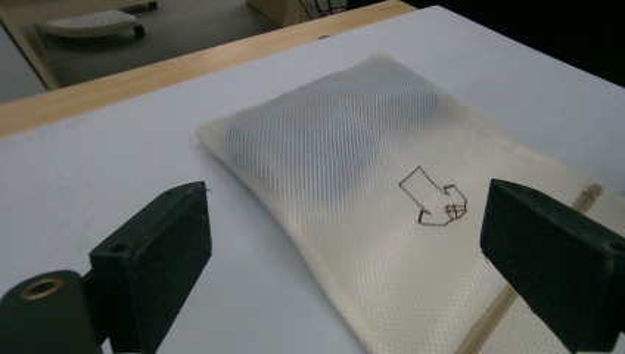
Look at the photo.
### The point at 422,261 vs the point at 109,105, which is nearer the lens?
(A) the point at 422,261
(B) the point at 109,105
(A) the point at 422,261

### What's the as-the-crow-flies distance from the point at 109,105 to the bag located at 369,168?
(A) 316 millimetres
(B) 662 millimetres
(A) 316 millimetres

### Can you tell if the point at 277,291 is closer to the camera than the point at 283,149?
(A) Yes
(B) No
(A) Yes

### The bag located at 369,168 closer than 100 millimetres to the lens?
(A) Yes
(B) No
(B) No

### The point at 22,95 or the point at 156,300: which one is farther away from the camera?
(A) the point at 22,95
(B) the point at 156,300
(A) the point at 22,95

